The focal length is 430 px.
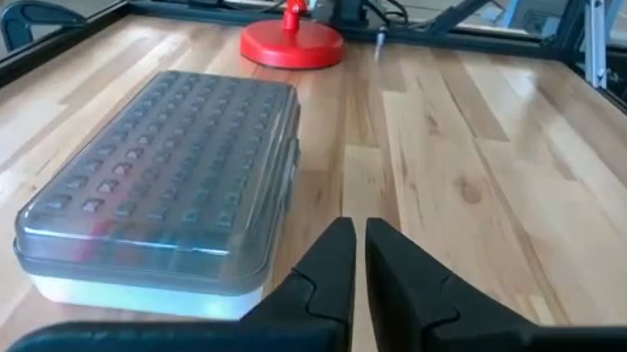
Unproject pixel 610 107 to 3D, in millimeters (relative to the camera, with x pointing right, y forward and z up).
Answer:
(389, 537, 89)

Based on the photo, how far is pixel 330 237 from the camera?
0.093m

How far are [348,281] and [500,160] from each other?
37.7 cm

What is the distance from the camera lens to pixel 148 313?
0.779ft

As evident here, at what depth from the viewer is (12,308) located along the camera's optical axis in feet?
0.775

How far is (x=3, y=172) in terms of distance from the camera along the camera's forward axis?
33.2 centimetres

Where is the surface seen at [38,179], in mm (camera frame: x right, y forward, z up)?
(-210, 328, -3)

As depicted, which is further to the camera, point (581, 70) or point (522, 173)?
point (581, 70)

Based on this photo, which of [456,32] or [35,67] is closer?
[35,67]

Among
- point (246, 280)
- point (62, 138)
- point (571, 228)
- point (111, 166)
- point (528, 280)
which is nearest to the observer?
point (246, 280)

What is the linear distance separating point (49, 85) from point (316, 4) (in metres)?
0.411

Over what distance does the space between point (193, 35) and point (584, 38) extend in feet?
2.052

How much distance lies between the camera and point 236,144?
27.7 cm

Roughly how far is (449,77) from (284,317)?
583mm

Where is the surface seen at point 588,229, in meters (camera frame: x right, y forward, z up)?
(0.215, 0.324, -0.042)

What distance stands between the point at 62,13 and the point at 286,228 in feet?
1.594

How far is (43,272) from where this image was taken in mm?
215

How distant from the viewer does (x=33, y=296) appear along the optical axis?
0.244 m

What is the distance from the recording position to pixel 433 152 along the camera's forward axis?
408 mm

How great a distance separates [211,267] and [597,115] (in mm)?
521

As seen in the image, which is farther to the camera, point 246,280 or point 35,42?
point 35,42

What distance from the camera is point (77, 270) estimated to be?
0.213 m

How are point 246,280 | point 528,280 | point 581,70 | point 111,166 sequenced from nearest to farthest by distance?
1. point 246,280
2. point 111,166
3. point 528,280
4. point 581,70
